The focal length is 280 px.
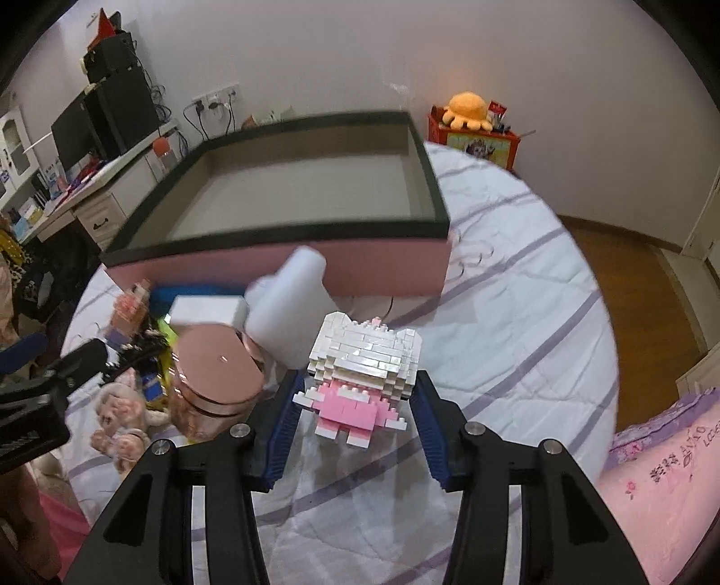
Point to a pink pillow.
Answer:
(666,495)

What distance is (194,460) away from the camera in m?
0.064

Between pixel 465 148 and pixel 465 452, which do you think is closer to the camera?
pixel 465 452

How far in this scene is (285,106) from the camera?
908 mm

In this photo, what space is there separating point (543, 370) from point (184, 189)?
0.402 metres

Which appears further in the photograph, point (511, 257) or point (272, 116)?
point (272, 116)

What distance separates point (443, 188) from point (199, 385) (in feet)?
0.869

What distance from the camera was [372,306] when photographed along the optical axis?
0.178 meters

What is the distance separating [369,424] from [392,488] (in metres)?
0.050

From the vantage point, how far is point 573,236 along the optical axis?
1.206 meters

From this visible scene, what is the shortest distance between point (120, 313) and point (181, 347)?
105 mm

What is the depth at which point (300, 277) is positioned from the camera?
13.6 cm

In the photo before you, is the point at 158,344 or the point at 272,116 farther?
the point at 272,116

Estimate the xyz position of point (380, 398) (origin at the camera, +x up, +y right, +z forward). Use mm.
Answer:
(-34, 10, 102)

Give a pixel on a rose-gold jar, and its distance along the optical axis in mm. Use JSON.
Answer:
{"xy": [216, 383], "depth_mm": 104}

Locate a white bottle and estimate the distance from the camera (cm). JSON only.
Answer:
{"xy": [293, 311], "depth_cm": 13.4}

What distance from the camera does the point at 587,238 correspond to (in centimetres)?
120.4

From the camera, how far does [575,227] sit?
4.115ft

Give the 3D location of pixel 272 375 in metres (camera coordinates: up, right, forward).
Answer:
(-0.040, -0.049, 0.156)

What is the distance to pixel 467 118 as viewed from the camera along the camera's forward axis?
2.493 feet
